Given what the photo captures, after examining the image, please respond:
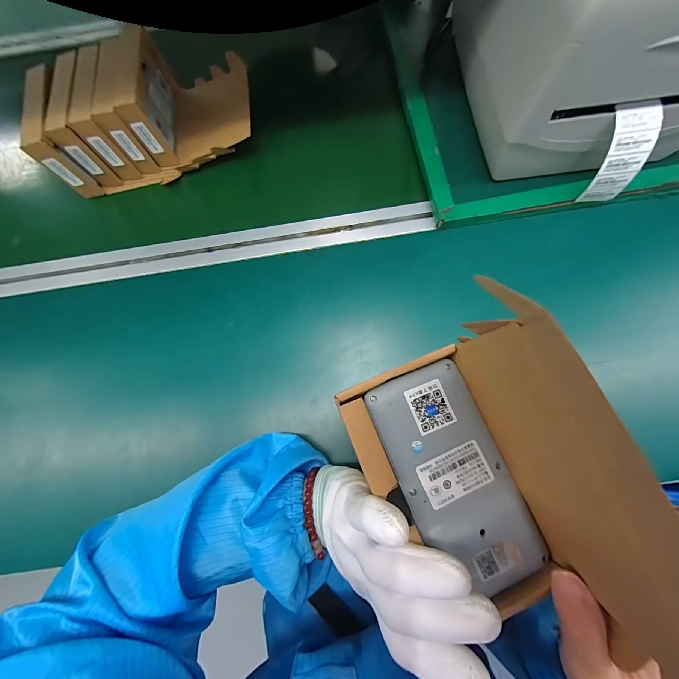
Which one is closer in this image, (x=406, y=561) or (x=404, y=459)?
(x=406, y=561)

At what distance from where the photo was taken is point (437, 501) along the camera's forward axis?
0.540ft

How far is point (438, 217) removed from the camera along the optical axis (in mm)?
341

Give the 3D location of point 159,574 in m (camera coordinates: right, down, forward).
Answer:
(-0.123, 0.160, 0.203)

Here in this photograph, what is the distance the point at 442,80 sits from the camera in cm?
38.7

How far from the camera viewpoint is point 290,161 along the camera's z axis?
69.0 centimetres

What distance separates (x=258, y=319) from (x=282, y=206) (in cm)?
50.6

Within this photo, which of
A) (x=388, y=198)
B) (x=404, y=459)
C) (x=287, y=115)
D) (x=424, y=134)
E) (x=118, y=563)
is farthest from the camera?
(x=388, y=198)

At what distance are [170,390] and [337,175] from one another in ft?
2.100

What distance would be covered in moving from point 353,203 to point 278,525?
2.454 ft

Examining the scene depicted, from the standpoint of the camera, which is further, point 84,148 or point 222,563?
point 84,148

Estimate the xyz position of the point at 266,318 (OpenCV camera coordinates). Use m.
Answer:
(-0.082, -0.024, 0.333)

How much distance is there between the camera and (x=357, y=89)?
2.056ft

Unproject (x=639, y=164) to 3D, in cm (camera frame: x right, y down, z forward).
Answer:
(29.2, -17.0, 29.0)

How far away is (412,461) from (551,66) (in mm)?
315

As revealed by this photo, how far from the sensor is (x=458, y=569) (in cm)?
13.3

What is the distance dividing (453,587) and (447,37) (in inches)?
22.83

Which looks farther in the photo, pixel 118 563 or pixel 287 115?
pixel 287 115

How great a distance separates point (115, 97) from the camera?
311 millimetres

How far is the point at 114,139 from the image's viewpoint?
0.338 m

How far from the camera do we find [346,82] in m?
0.618

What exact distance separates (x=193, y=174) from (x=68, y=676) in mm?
474

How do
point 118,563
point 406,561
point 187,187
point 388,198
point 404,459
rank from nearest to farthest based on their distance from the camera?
point 406,561
point 404,459
point 118,563
point 187,187
point 388,198
